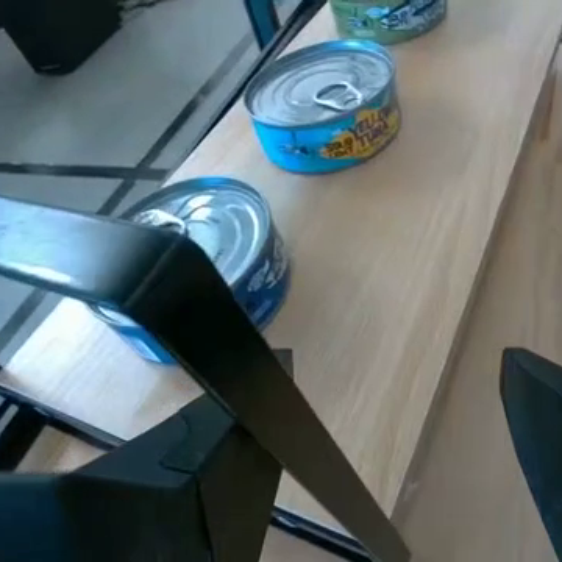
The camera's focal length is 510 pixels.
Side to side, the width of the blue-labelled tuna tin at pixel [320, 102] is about 7.7 cm.
